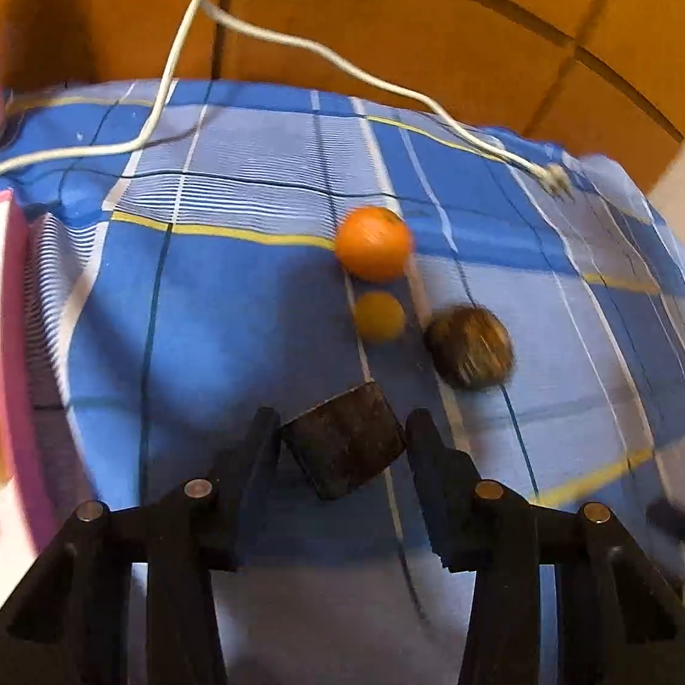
Does the small yellow fruit seen at x=378, y=315 measure more than 0.4 inches in width?
Answer:
Yep.
Please say which way the dark round fruit seen at x=470, y=345 must be moved horizontally for it to be centred in this photo.
Answer:
Left.
